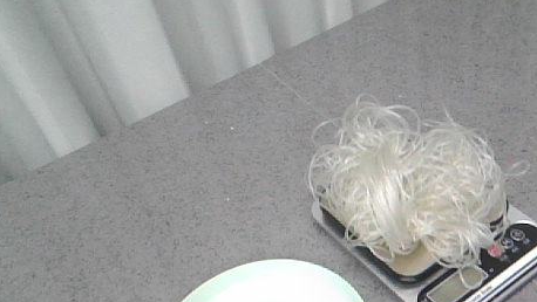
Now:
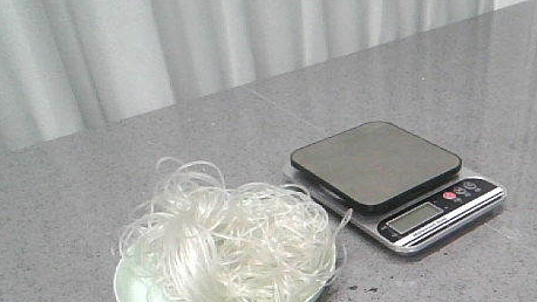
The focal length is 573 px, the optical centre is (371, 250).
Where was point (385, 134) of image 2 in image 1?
hidden
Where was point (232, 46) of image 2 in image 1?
[246, 23]
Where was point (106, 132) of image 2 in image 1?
[120, 143]
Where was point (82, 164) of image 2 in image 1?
[101, 192]
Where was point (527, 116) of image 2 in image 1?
out of view
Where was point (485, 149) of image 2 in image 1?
[534, 162]
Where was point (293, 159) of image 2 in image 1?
[323, 204]
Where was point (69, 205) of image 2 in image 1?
[94, 254]
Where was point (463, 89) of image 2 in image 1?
[509, 64]
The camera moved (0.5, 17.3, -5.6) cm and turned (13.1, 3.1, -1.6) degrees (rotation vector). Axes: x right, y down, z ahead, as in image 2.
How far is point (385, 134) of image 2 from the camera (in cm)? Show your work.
In image 1: hidden, so can't triangulate
Depth ≈ 63.7 cm
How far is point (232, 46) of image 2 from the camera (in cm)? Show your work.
In image 1: (246, 23)
Lens distortion: small
With the camera's turn undone = (246, 23) rotated by (-13.1, -3.1, 1.6) degrees = (226, 159)
Disparity in y = 159 - 46 = 113 px
Pixels from centre = 159 - 250 = -91 px
Depth = (focal length · move down - pixels from centre · move ahead) / disparity = (573 · 17.3 - (-91) · (-5.6)) / 113 = (9912.9 - 509.6) / 113 = 9403.3 / 113 = 83.2 cm
